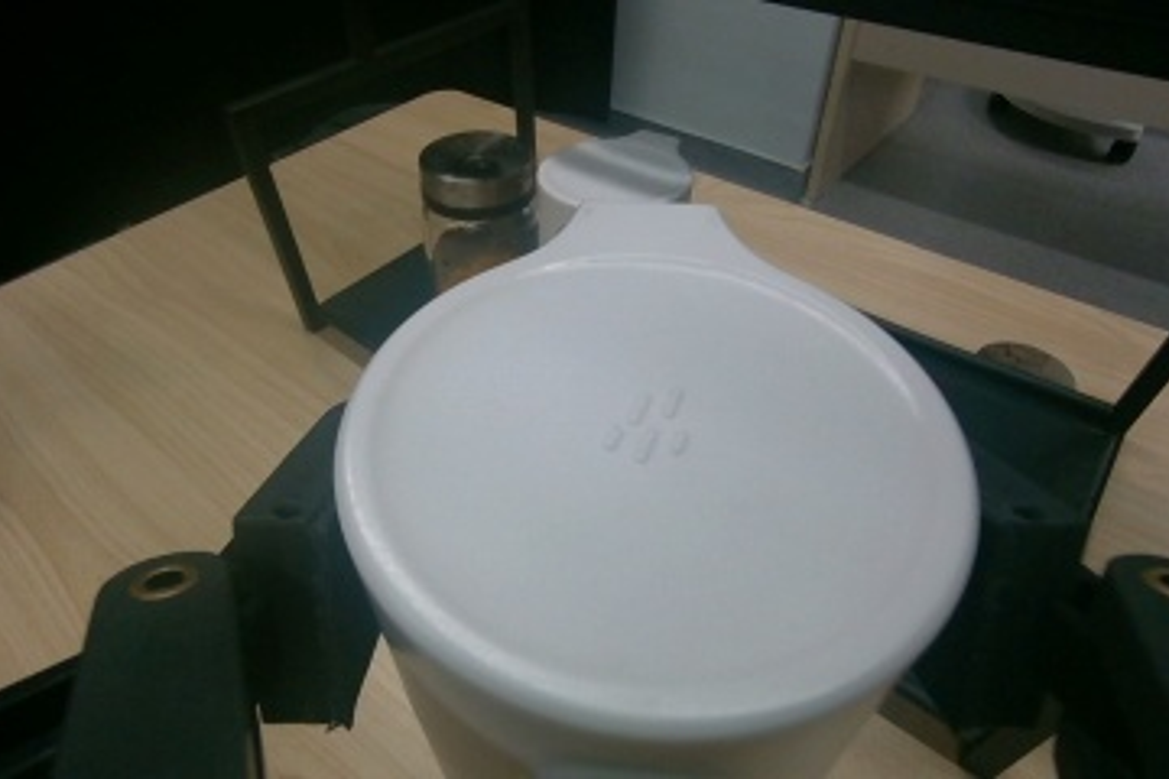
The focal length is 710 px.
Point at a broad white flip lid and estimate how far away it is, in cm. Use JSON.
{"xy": [657, 488], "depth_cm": 7.2}
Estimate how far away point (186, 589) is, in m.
0.07
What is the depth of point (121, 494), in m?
0.41
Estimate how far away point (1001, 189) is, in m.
1.75
